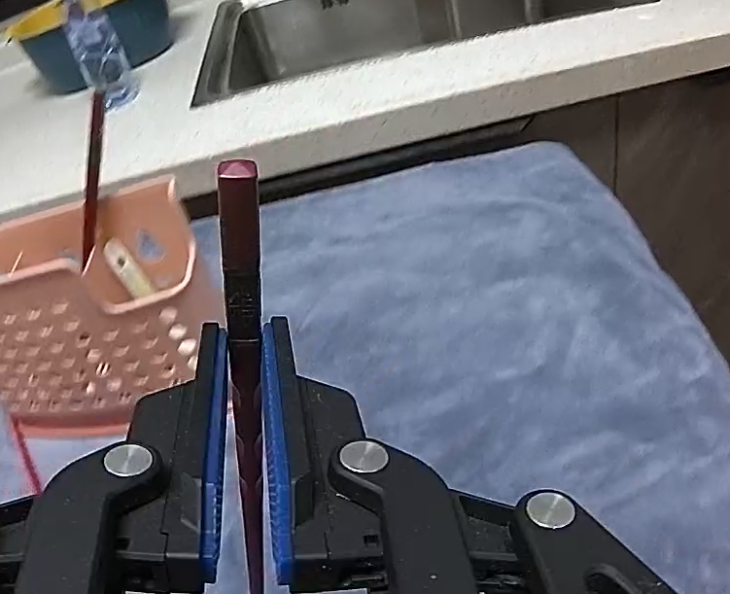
> How far does point (558, 275) sit from point (514, 112)?
[1] 0.21 meters
[2] 0.13 meters
[3] 0.08 meters
1
> In the actual world, point (713, 348) is how far from point (301, 566)?
[1] 0.79 meters
[2] 0.36 meters
2
> How far from the camera would you say point (514, 112) is?
[1] 1.19 meters
[2] 0.54 meters
2
> point (301, 566) further from lens than point (243, 141)
[1] No
[2] Yes
1
> camera to point (713, 348) distance pls
[1] 0.99 meters
[2] 0.35 meters
[3] 0.59 meters
[4] 0.21 meters
2
> Find the distance between point (326, 218) and the camera.
[1] 0.51 meters
[2] 2.52 meters
[3] 1.48 meters
[4] 0.87 meters
1
> Depth reading at point (558, 275)?
[1] 0.18 meters
[2] 0.12 meters
[3] 0.40 meters
[4] 0.27 meters
3
> Is distance camera to point (597, 205) smaller than 0.99 meters?
[1] No
[2] Yes
2
